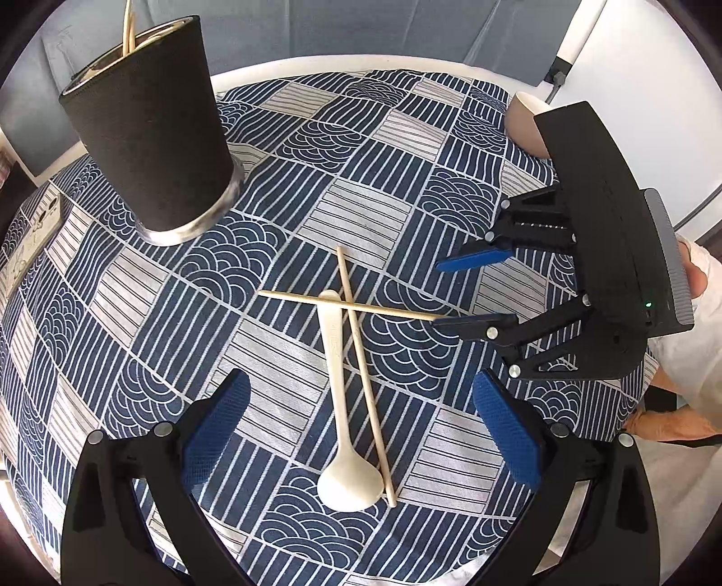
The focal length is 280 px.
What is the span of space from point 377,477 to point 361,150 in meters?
0.281

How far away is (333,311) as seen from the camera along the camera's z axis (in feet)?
0.617

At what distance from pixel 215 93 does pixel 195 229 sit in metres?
0.263

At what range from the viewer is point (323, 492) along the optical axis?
0.139 metres

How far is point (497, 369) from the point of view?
0.191 m

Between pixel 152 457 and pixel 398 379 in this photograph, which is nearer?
pixel 152 457

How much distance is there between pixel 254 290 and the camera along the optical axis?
0.191 meters

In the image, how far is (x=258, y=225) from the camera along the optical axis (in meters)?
0.207

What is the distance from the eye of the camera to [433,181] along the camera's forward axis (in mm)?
251

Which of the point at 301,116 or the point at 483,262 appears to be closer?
the point at 483,262

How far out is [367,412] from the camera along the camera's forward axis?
17.1 cm

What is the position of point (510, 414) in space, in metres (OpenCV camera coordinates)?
(0.053, 0.043, 0.081)

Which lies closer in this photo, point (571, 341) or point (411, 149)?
point (571, 341)

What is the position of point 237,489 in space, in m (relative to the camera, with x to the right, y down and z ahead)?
(-0.082, 0.132, 0.138)

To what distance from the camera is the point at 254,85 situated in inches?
11.22

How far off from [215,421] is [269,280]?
12.7 centimetres

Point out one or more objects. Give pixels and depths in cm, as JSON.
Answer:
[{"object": "tablecloth", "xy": [406, 189], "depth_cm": 24.2}]

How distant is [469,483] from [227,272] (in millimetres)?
240
